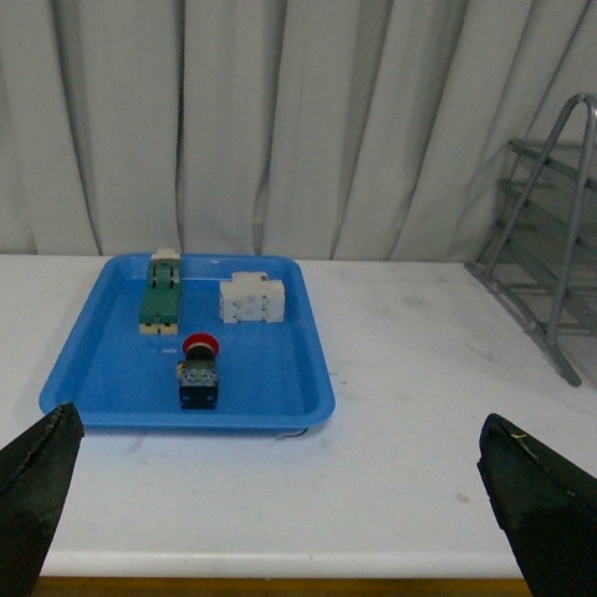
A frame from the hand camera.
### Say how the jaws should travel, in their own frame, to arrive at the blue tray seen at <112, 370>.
0.128 m to the left; 0.248 m down; 0.339 m forward.

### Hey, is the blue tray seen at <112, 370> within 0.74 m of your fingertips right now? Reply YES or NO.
YES.

